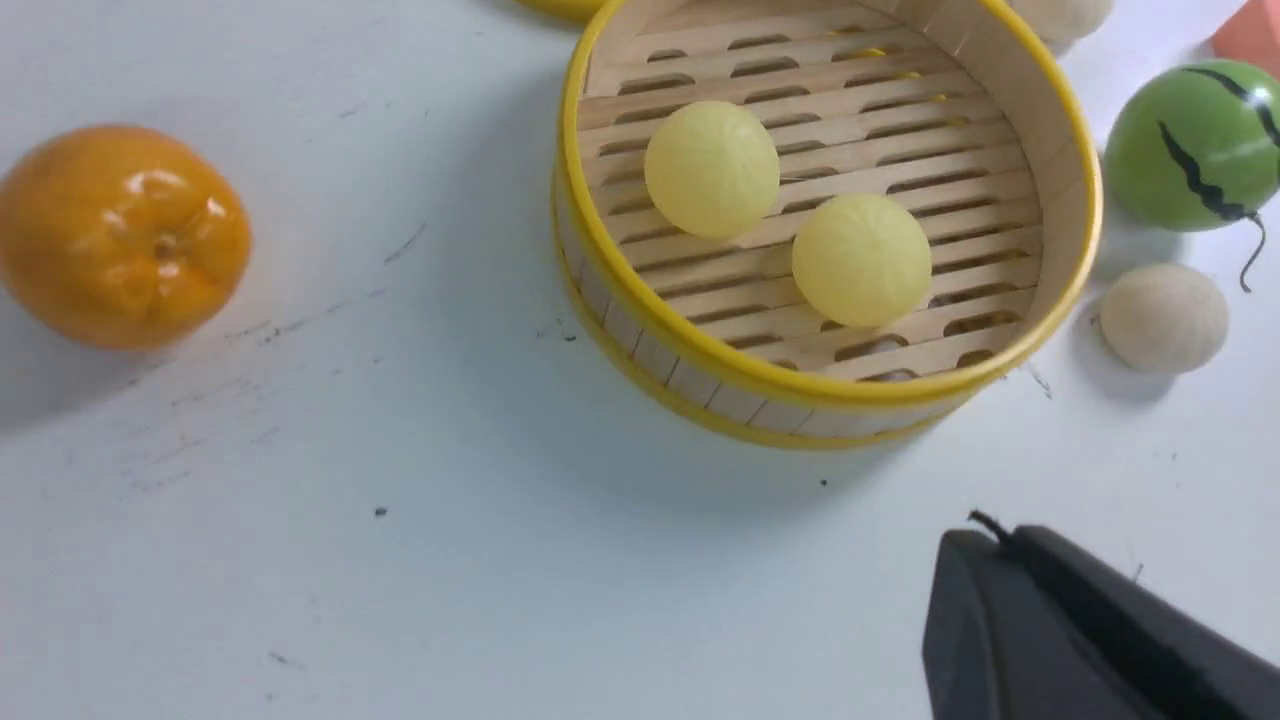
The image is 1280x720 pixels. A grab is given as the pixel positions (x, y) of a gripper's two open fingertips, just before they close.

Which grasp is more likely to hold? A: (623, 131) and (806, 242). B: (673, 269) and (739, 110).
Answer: B

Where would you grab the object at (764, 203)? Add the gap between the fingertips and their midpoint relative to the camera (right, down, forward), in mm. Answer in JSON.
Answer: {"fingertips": [[688, 100], [710, 273]], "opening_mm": 80, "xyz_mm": [22, -77, 370]}

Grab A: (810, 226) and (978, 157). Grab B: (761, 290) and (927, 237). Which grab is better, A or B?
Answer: B

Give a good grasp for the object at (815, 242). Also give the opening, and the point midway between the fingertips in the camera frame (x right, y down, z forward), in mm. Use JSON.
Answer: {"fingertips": [[760, 252], [943, 290]], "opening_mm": 78, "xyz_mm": [85, -41, 369]}

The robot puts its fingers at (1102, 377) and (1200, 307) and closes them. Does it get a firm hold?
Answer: Yes

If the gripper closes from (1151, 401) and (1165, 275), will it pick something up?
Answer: Yes

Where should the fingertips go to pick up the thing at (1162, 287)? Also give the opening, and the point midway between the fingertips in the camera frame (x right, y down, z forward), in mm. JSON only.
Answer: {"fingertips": [[1094, 267], [1196, 396]], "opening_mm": 72, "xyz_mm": [228, -19, 414]}

